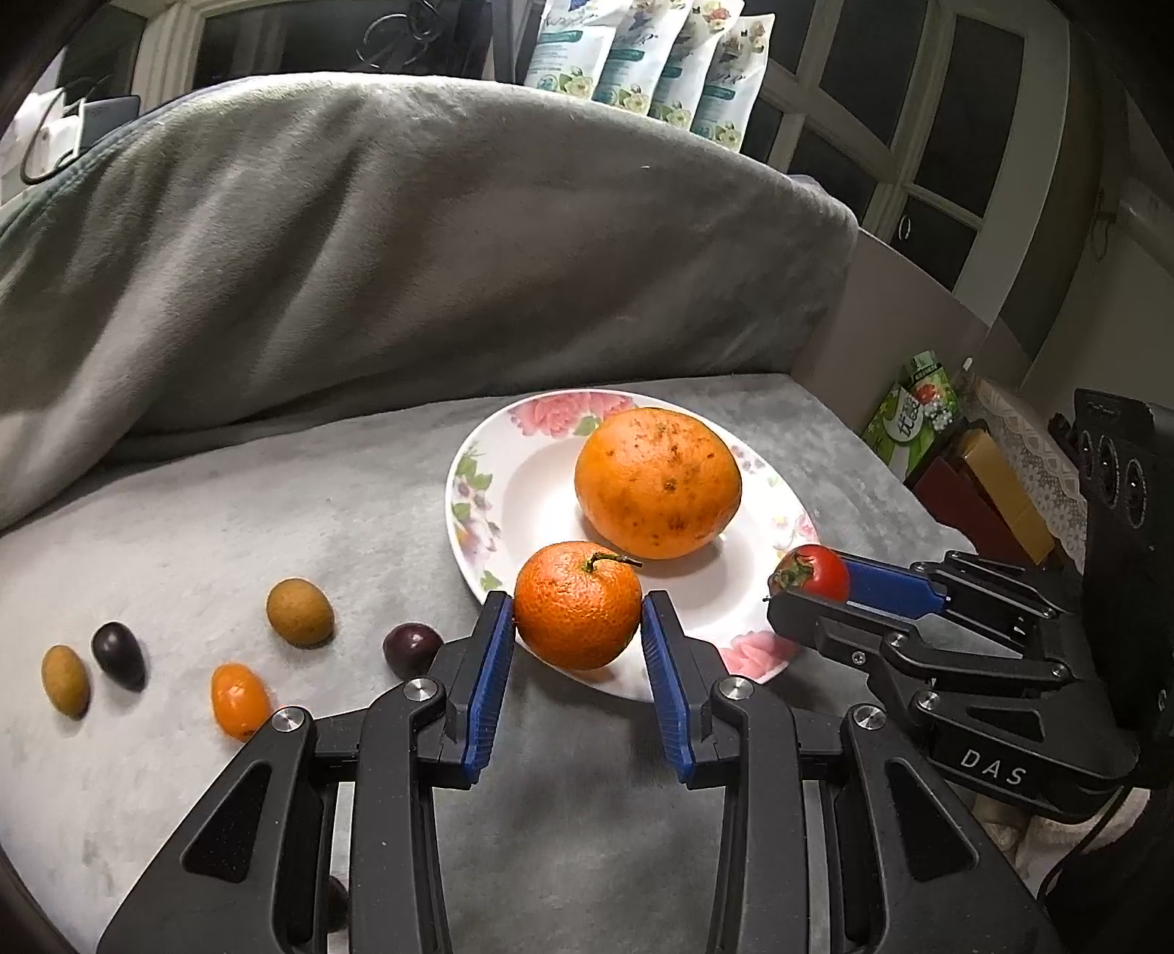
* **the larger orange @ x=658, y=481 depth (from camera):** 174mm.
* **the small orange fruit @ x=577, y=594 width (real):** 33mm.
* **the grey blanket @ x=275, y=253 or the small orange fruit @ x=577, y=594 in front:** The small orange fruit.
